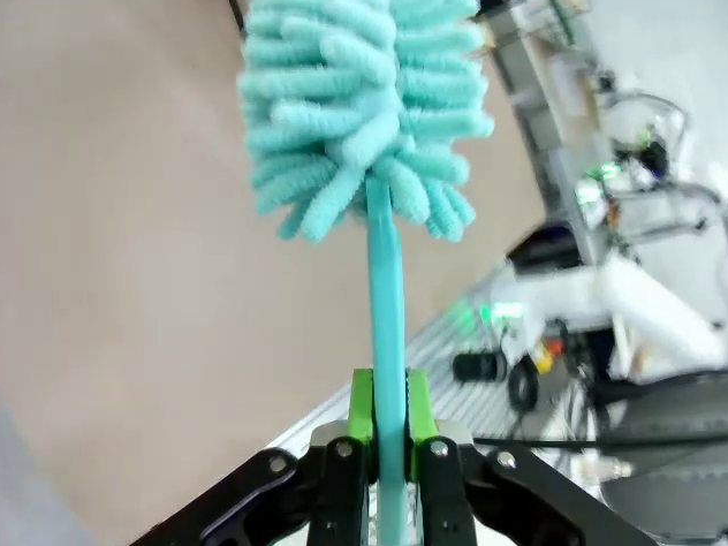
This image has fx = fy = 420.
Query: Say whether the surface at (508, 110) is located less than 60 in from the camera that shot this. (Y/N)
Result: Y
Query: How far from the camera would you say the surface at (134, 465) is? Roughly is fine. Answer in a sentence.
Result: From where the picture was taken, the surface at (134, 465) is about 33 cm away.
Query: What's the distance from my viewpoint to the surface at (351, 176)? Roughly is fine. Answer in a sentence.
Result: From where the picture was taken, the surface at (351, 176) is about 12 cm away.
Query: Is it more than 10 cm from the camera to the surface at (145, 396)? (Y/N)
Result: Y
